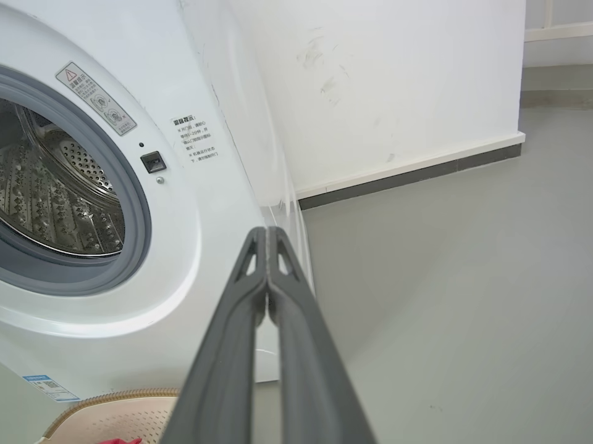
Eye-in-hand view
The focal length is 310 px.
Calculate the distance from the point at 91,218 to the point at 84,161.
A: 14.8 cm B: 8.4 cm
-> A: 14.8 cm
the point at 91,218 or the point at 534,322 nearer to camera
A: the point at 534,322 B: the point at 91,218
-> A: the point at 534,322
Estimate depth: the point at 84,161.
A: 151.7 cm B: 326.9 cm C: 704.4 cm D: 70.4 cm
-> D: 70.4 cm
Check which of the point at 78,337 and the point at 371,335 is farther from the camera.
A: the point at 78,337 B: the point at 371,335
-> B: the point at 371,335
